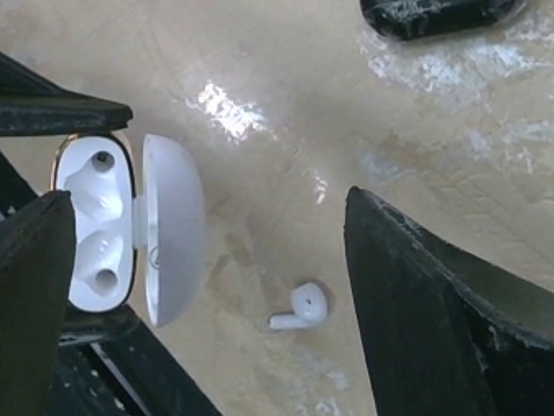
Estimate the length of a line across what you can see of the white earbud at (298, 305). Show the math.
Physical size ≈ 2.0 cm
Edge pixels: (298, 286), (298, 329)
Size in the image = 329 - 286 = 43 px
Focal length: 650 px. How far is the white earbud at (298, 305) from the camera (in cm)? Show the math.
Distance = focal length * physical size / size in the image = 650 * 2.0 / 43 = 30.2 cm
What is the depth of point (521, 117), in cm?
25.5
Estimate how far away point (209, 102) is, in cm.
32.6
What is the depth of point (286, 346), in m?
0.297
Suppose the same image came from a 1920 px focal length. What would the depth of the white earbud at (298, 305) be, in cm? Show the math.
Distance = focal length * physical size / size in the image = 1920 * 2.0 / 43 = 89.3 cm
